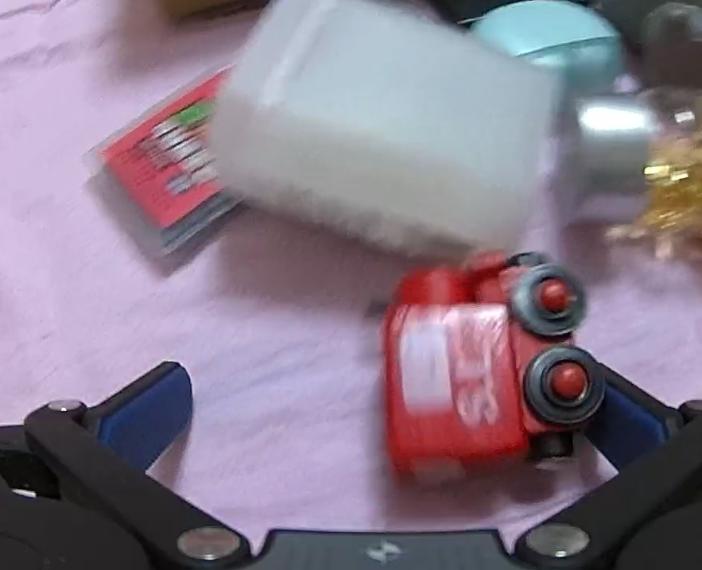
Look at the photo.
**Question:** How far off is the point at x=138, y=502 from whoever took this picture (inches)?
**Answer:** 2.8 in

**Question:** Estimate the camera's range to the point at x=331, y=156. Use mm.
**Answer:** 138 mm

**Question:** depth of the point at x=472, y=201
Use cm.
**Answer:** 13.8 cm

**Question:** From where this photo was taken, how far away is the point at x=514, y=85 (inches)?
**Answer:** 5.8 in

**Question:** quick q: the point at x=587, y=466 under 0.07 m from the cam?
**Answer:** Nope

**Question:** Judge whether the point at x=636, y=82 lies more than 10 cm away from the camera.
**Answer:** Yep

